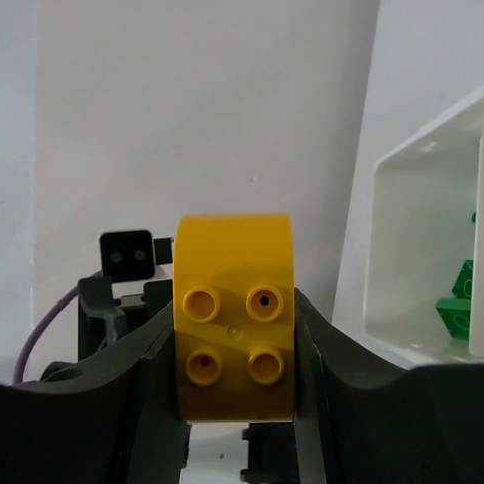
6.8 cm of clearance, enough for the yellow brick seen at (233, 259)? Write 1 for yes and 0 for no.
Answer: 1
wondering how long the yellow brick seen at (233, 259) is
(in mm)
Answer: Roughly 53 mm
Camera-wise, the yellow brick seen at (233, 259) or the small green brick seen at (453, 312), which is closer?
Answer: The yellow brick
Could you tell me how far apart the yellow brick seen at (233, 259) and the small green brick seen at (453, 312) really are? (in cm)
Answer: Roughly 25.9 cm
